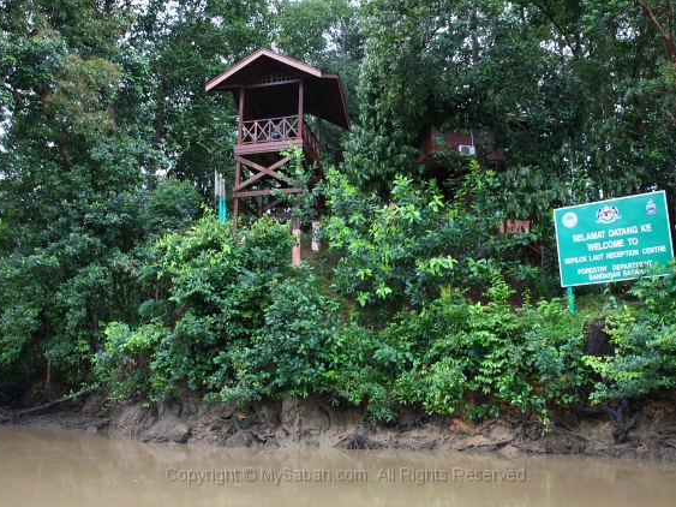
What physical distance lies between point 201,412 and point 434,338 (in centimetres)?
453

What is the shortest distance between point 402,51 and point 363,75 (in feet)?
7.42

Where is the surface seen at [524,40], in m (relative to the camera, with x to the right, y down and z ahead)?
(4.34, -4.97, 13.10)

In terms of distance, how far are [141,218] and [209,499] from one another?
26.9 feet

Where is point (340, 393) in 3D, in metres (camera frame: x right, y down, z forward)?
(0.04, 2.34, 9.44)

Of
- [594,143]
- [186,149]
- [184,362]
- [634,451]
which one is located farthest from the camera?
[186,149]

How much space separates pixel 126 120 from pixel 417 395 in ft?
39.3

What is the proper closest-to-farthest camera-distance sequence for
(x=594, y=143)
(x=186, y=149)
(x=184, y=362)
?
(x=184, y=362)
(x=594, y=143)
(x=186, y=149)

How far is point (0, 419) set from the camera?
13610mm

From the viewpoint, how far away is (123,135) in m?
14.6

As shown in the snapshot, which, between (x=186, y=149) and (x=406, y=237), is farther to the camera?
(x=186, y=149)

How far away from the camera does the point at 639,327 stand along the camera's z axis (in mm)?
7714

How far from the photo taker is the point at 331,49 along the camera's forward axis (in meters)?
25.5

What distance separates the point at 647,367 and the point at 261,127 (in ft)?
35.7

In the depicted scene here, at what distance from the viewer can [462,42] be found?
12498mm

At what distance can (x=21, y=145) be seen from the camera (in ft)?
44.9

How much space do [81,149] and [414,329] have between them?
9894 millimetres

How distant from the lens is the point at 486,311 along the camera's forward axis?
970cm

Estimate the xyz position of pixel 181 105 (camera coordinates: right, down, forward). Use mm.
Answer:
(-5548, -5274, 20198)

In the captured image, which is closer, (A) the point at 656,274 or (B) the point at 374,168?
(A) the point at 656,274

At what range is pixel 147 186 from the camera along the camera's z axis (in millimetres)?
14387

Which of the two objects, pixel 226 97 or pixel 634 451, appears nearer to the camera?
pixel 634 451

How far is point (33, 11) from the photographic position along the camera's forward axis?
541 inches
